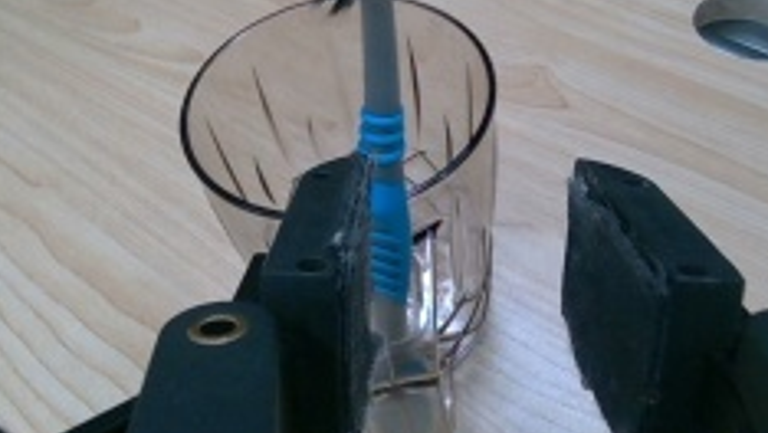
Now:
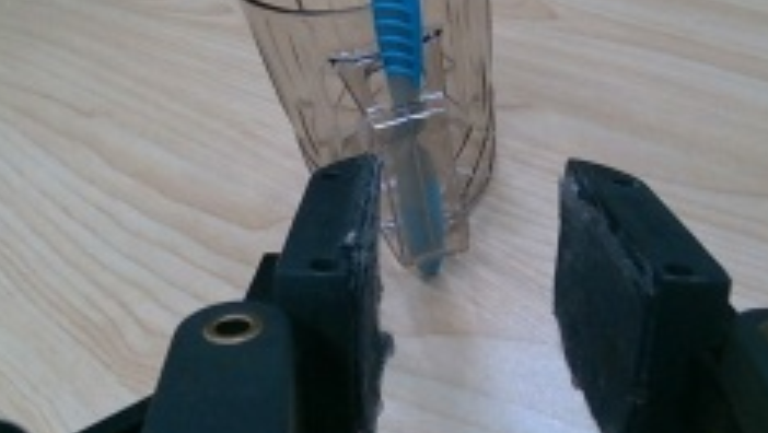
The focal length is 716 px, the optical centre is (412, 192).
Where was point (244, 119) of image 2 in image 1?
[208, 209]
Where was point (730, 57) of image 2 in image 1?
[760, 180]
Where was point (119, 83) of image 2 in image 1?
[71, 144]
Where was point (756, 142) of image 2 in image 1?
out of view
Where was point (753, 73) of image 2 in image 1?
out of view
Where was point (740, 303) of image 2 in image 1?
out of view
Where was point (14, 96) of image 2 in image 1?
out of view
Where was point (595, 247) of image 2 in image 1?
on the gripper
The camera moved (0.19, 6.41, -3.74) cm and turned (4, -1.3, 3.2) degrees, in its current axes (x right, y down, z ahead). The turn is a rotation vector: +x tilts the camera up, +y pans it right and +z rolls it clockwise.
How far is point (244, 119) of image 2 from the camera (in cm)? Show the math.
In image 1: (208, 209)
Lens distortion: small
Corrected for the turn = (208, 209) rotated by (-4, 1.3, -3.2) degrees = (227, 270)
Shift in y = 270 - 119 = 151 px
Pixels from centre = 270 - 192 = 78 px
Depth = (focal length × move down - pixels from centre × move ahead) / shift = (716 × 6.41 - 78 × (-3.74)) / 151 = (4589.56 - (-291.72)) / 151 = 4881.28 / 151 = 32.3 cm
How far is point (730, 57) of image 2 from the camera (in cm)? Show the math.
In image 1: (760, 180)
Lens distortion: small
Corrected for the turn = (760, 180) rotated by (-4, 1.3, -3.2) degrees = (781, 210)
Shift in y = 210 - 57 = 153 px
Pixels from centre = 210 - 192 = 18 px
Depth = (focal length × move down - pixels from centre × move ahead) / shift = (716 × 6.41 - 18 × (-3.74)) / 153 = (4589.56 - (-67.32)) / 153 = 4656.88 / 153 = 30.4 cm
